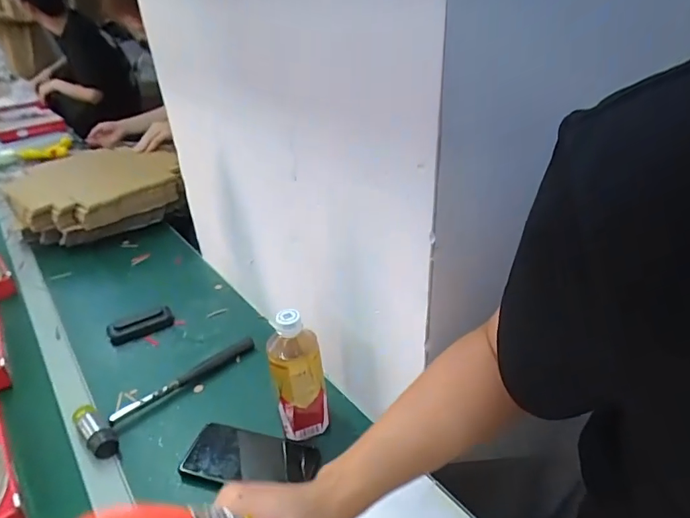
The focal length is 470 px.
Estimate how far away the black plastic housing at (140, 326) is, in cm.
83.3
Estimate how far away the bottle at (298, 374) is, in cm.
60.4
